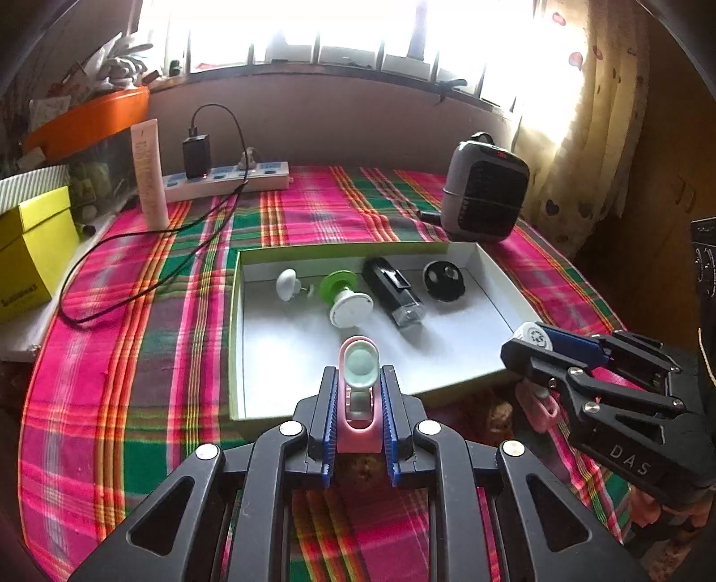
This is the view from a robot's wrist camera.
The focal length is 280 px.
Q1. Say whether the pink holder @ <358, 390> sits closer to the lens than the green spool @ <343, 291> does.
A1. Yep.

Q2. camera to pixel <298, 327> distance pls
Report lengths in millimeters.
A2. The camera is 208 mm from pixel <298, 327>.

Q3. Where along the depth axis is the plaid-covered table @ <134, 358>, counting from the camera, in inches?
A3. The plaid-covered table @ <134, 358> sits about 6.4 in away.

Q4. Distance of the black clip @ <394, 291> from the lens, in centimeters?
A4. I'd estimate 22.2 cm.

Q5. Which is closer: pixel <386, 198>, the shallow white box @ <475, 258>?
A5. That's the shallow white box @ <475, 258>.

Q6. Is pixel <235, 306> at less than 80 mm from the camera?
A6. Nope.

